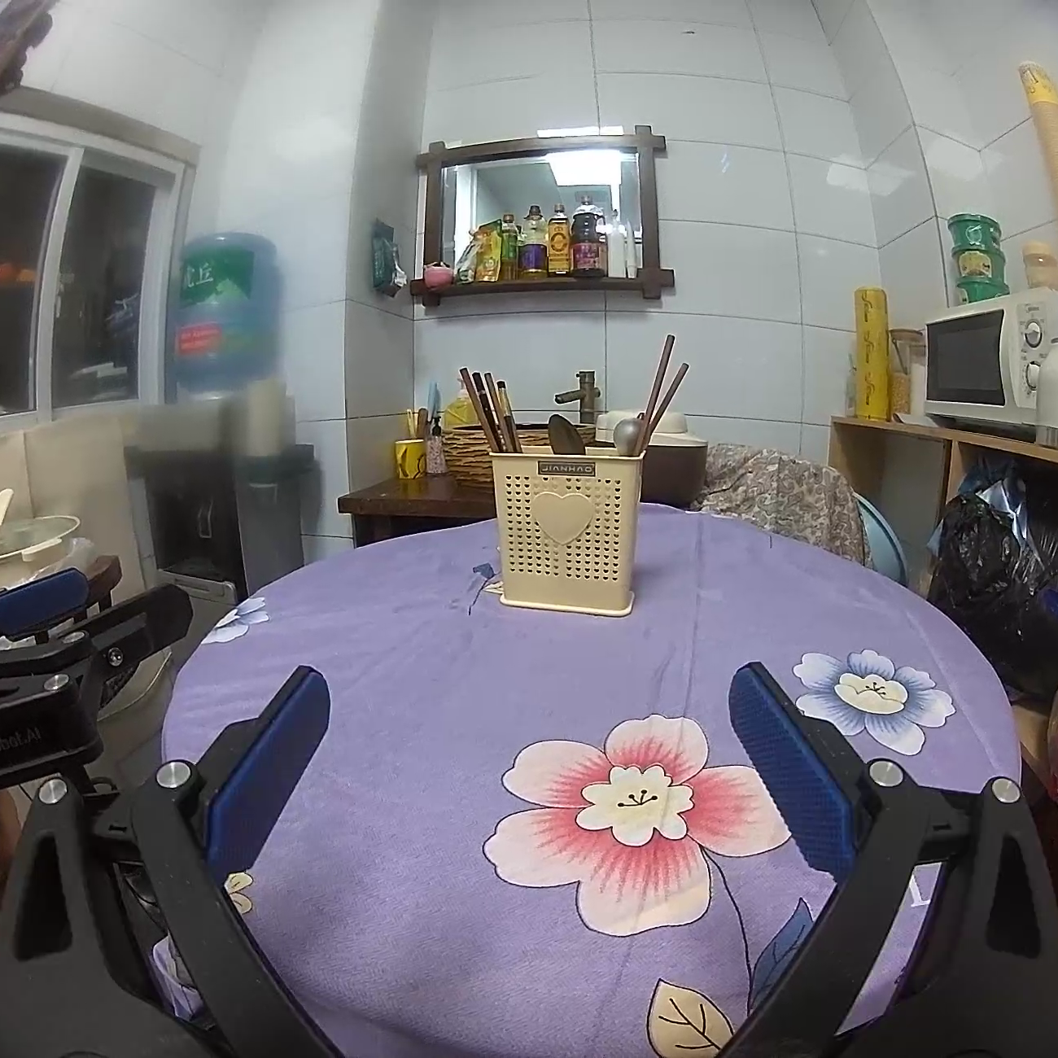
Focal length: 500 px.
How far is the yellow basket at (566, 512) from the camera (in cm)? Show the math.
Physical size ≈ 13.3 cm
Edges: (498, 525), (636, 533)
Size in the image = √((636 - 498)² + (533 - 525)²) = 138 px
Depth = focal length × physical size / size in the image = 500 × 13.3 / 138 = 48.2 cm
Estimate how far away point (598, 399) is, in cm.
141.7
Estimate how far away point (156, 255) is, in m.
0.926
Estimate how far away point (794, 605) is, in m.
0.470
